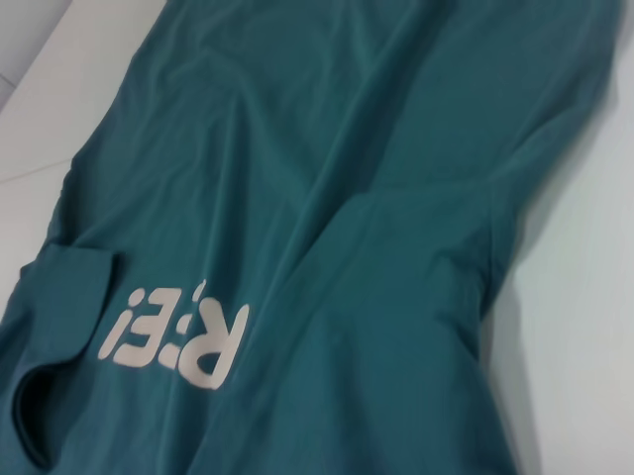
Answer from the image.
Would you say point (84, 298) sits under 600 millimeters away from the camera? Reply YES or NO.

YES.

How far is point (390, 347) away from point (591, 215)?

Approx. 100 millimeters.

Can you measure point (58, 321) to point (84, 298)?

Approx. 25 millimeters.

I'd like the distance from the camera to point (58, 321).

Approx. 434 millimeters.

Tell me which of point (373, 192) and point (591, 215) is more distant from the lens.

Point (373, 192).

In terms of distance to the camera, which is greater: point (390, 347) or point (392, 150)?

Point (392, 150).

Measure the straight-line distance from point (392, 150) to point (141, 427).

Approx. 206 millimeters.

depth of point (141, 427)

Approx. 331 millimeters.

